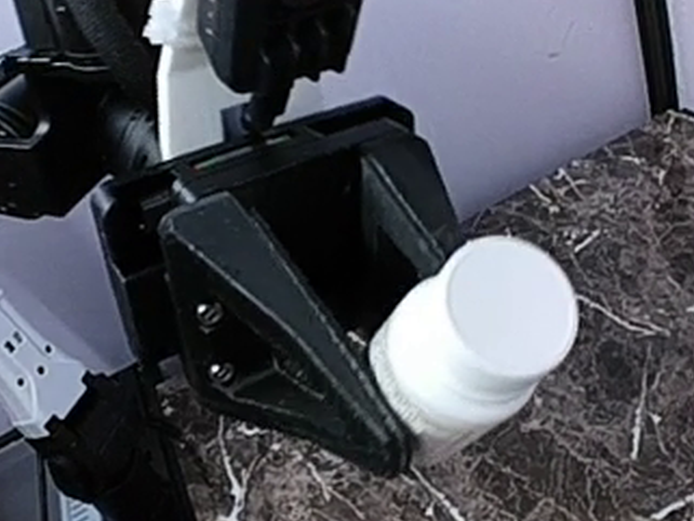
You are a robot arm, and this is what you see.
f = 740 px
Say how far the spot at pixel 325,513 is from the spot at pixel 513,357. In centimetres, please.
47.5 centimetres

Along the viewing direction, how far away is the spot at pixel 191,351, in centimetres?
19.5 centimetres

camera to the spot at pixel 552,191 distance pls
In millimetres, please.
806 millimetres

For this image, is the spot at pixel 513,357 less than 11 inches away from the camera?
Yep

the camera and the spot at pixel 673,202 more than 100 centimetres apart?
Nope

